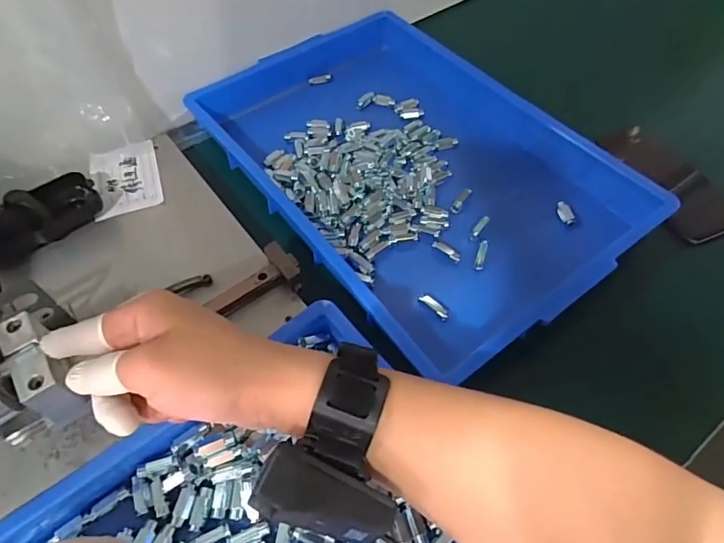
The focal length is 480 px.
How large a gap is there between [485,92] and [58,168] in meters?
0.456

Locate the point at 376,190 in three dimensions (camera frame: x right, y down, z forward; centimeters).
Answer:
(1.4, -8.0, 47.1)

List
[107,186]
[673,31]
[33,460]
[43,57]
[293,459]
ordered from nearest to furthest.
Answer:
1. [293,459]
2. [33,460]
3. [43,57]
4. [107,186]
5. [673,31]

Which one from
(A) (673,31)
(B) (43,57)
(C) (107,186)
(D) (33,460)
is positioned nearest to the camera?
(D) (33,460)

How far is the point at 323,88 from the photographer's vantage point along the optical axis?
1.988 feet

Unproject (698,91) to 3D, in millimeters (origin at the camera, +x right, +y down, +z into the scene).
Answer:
(476, -255, 681)

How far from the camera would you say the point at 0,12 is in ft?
1.258

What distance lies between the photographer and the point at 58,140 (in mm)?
459

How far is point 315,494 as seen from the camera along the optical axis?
0.237 meters

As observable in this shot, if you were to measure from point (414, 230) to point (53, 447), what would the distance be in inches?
13.10

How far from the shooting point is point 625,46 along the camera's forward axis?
771 mm

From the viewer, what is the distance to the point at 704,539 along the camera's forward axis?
0.736ft

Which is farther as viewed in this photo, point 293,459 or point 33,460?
point 33,460

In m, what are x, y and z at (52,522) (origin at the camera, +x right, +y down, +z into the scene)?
(-0.202, 0.164, 0.313)

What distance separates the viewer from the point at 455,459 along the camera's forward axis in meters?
0.246

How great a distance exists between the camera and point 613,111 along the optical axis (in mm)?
792

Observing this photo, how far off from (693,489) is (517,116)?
388 mm

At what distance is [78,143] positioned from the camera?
1.540 feet

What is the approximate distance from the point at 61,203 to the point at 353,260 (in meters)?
0.277

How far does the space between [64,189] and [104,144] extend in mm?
63

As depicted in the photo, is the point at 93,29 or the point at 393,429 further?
the point at 93,29

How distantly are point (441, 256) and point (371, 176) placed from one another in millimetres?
109

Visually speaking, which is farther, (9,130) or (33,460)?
(9,130)
